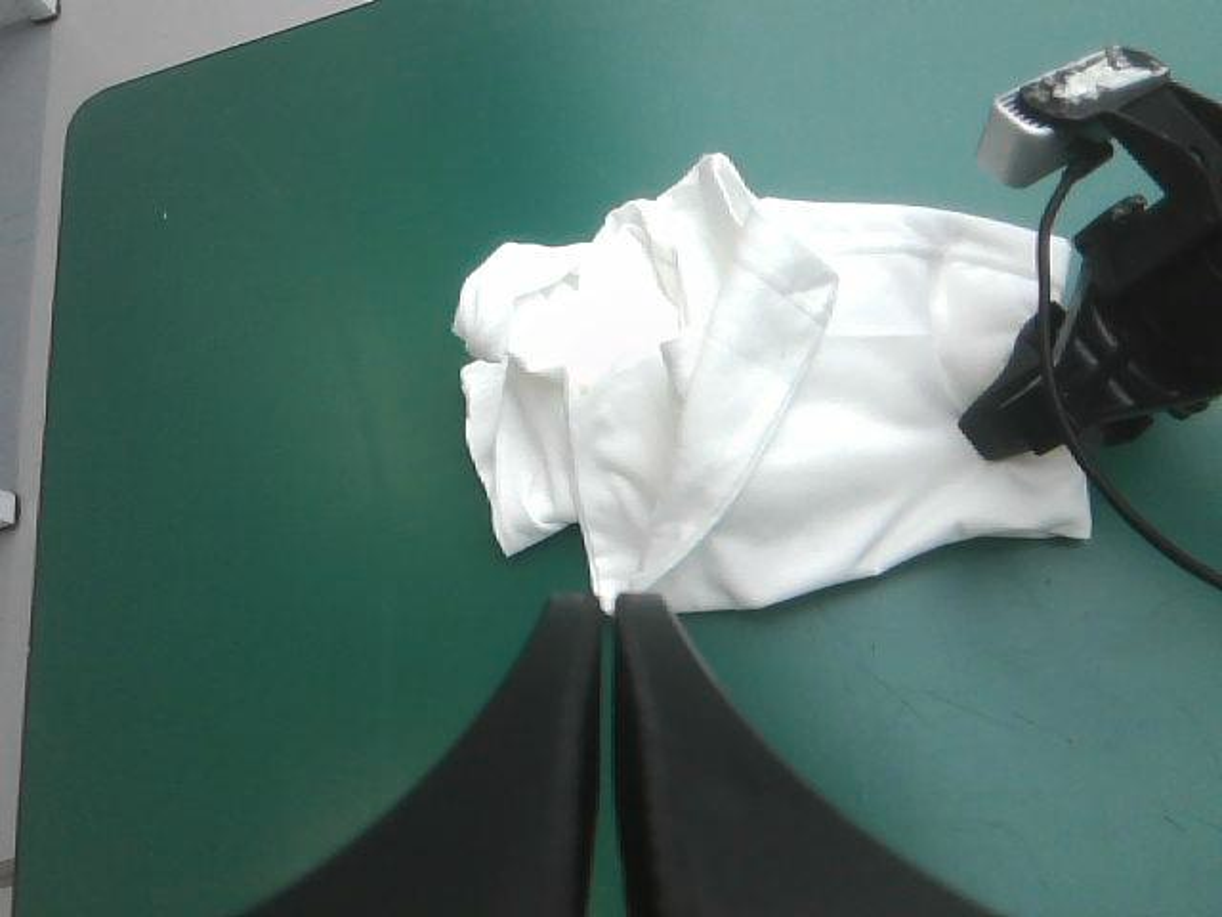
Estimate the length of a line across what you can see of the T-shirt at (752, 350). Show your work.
Actual span ≈ 21.0 cm
Endpoints: (710, 155), (804, 592)
Apparent span = √((804 - 710)² + (592 - 155)²) = 447 px
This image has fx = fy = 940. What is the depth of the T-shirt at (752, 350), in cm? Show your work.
Depth = focal length × actual span / apparent span = 940 × 21.0 / 447 = 44.2 cm
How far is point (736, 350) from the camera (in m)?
0.421
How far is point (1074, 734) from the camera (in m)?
0.377
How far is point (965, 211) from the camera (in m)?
0.472
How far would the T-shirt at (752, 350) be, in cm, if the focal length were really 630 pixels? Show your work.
Depth = focal length × actual span / apparent span = 630 × 21.0 / 447 = 29.6 cm
